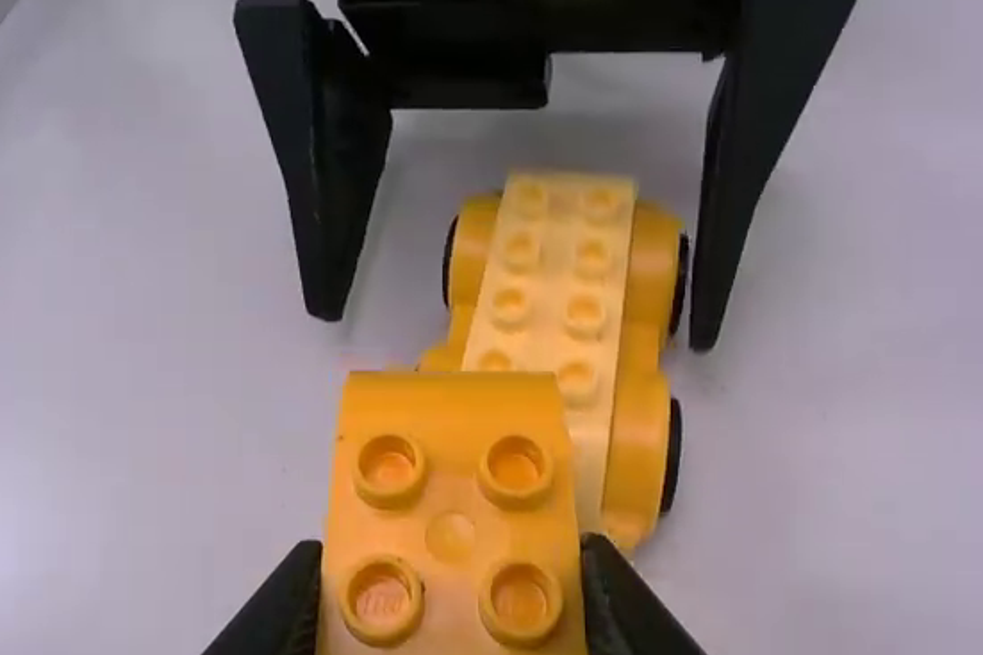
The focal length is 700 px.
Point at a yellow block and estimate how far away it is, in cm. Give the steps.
Location: (452, 616)
Opposite edges: (323, 557), (577, 557)
Size in the image = 577 - 323 = 254 px
Real size ≈ 3.2 cm
Distance = focal length * real size / size in the image = 700 * 3.2 / 254 = 8.8 cm
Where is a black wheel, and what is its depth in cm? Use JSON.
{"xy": [675, 413], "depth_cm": 15.3}
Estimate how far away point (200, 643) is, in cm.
16.1
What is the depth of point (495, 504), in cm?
9.0
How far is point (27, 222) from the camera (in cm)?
24.9
